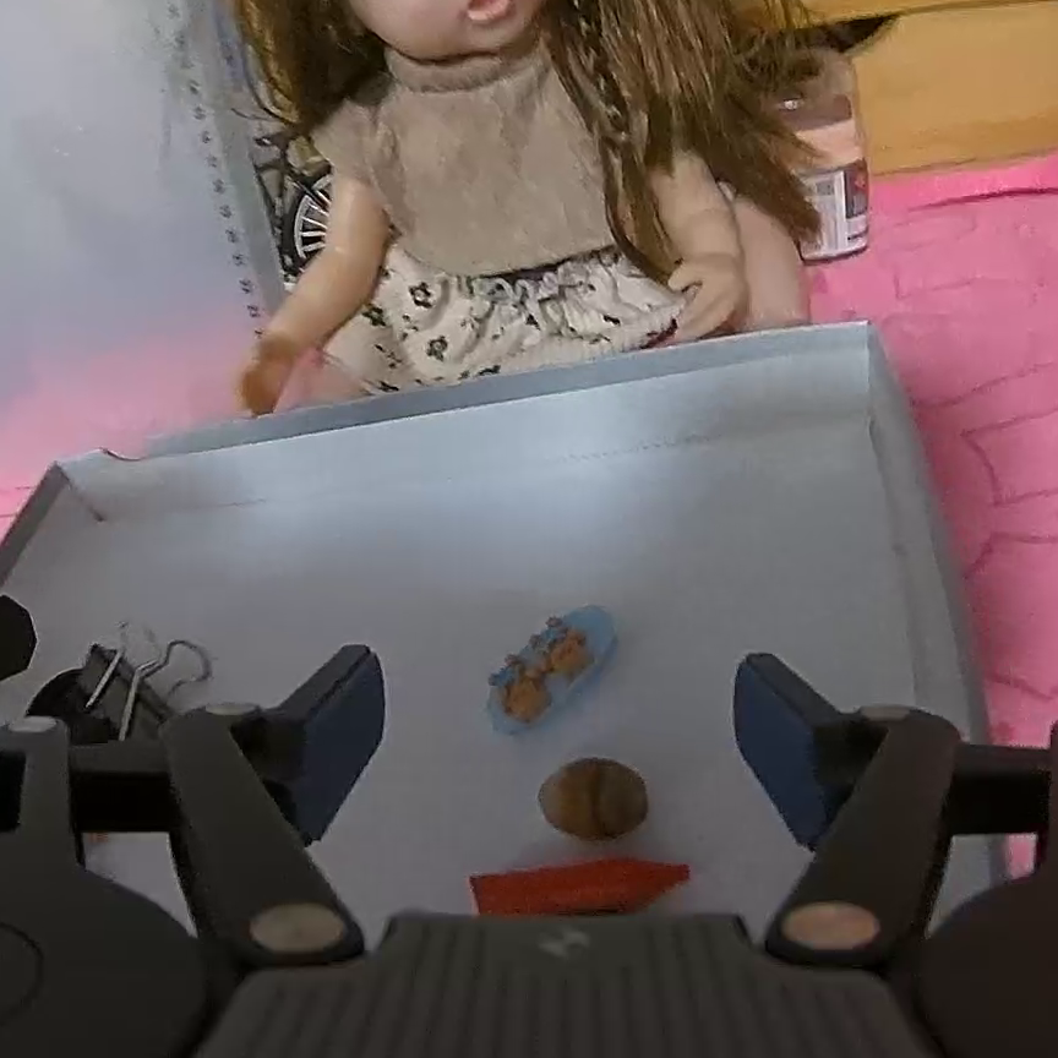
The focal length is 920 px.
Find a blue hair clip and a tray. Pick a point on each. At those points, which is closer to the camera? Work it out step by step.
Blue hair clip: pixel (555, 669), depth ≈ 21.4 cm
Tray: pixel (415, 545), depth ≈ 26.9 cm
Depths: 21.4 < 26.9
Closer: blue hair clip
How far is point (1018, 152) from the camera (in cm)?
33.8
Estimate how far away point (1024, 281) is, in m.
0.294
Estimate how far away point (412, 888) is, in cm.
18.9
